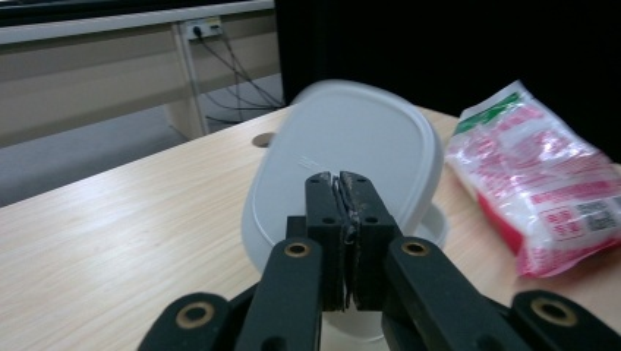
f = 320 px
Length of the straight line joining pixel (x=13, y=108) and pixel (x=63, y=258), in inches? ~53.7 inches
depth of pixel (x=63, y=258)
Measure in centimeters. ~28.1 centimeters
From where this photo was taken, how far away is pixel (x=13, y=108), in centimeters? ~122.3 centimeters
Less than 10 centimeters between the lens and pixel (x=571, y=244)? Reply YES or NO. NO
